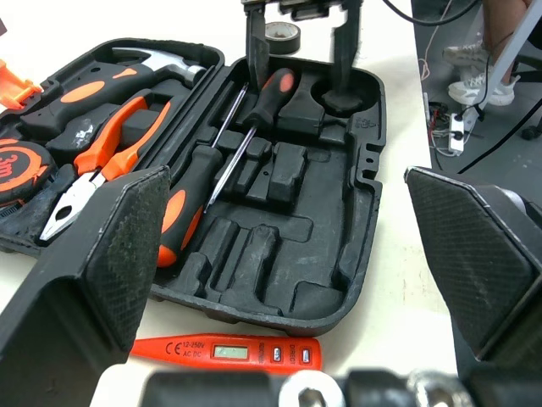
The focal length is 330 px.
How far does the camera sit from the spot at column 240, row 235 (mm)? 215 millimeters
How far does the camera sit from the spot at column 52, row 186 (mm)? 223 millimeters
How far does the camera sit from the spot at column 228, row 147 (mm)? 241 millimeters
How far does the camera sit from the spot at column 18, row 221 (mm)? 208 millimeters
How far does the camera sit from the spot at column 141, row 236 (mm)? 76 millimeters
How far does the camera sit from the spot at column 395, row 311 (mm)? 207 millimeters
